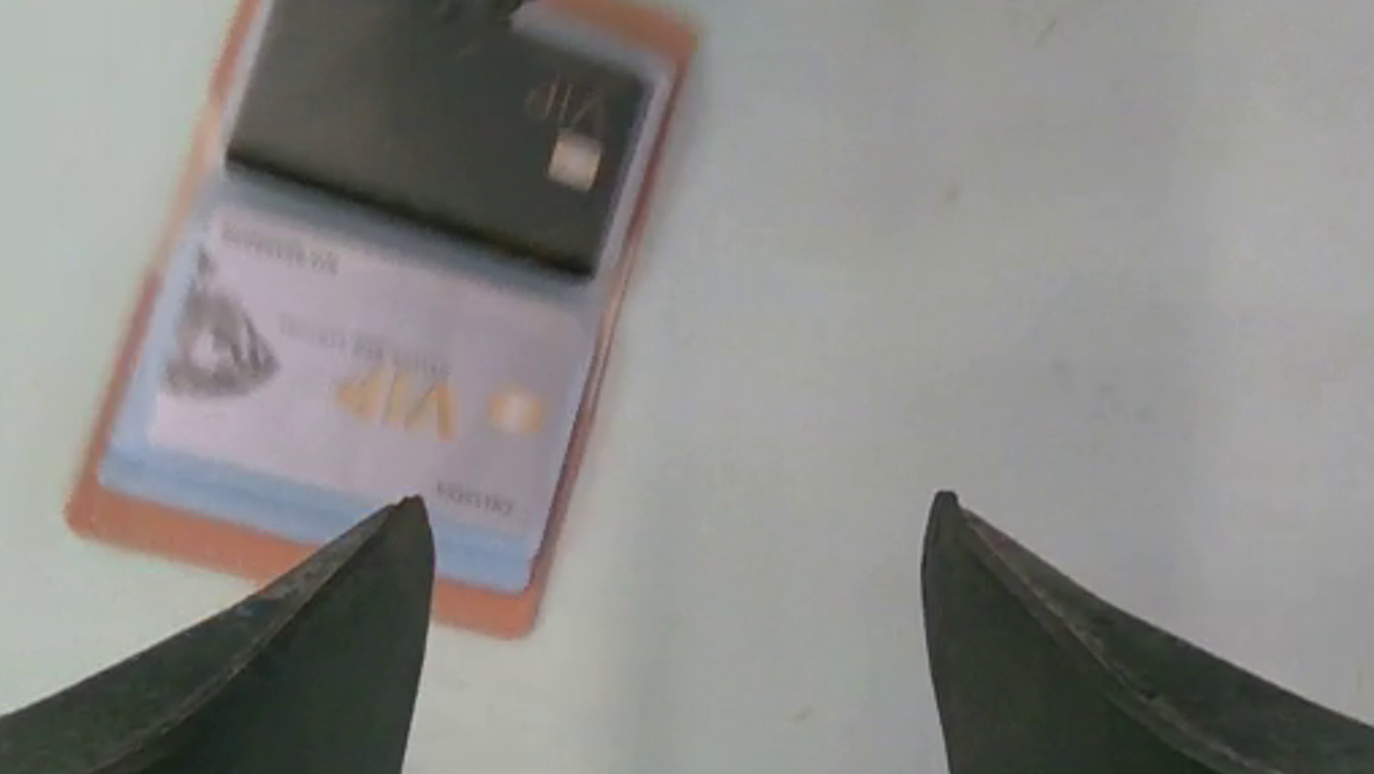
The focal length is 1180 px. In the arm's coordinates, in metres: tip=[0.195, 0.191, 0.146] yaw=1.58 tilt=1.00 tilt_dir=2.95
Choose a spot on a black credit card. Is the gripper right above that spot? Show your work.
Black credit card: at (457, 126)
Going straight down, the gripper lands at: (518, 513)
Error right in the image: about -0.015 m
Error up in the image: about 0.089 m
Image right, in the arm's axes = (cos(yaw), sin(yaw)) = (cos(1.58), sin(1.58)) = (-0.009, 1.000)
Image up, in the arm's axes = (-sin(yaw), cos(yaw)) = (-1.000, -0.009)
Move = error right * image right + error up * image up = -0.015 * (-0.009, 1.000) + 0.089 * (-1.000, -0.009) = (-0.089, -0.016) m
New position = tip + move = (0.195, 0.191) + (-0.089, -0.016) = (0.106, 0.175) m
Length of the move = sqrt((-0.089)^2 + (-0.016)^2) = 0.090 m
Lined up (within 0.02 m)? 0.090 >= 0.02, so no
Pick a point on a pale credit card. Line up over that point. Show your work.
Pale credit card: at (367, 378)
Going straight down, the gripper lands at: (518, 513)
Error right in the image: about -0.034 m
Error up in the image: about 0.030 m
Image right, in the arm's axes = (cos(yaw), sin(yaw)) = (cos(1.58), sin(1.58)) = (-0.009, 1.000)
Image up, in the arm's axes = (-sin(yaw), cos(yaw)) = (-1.000, -0.009)
Move = error right * image right + error up * image up = -0.034 * (-0.009, 1.000) + 0.030 * (-1.000, -0.009) = (-0.030, -0.034) m
New position = tip + move = (0.195, 0.191) + (-0.030, -0.034) = (0.165, 0.157) m
Length of the move = sqrt((-0.030)^2 + (-0.034)^2) = 0.045 m
Lined up to begin with (within 0.02 m)? 0.045 >= 0.02, so no
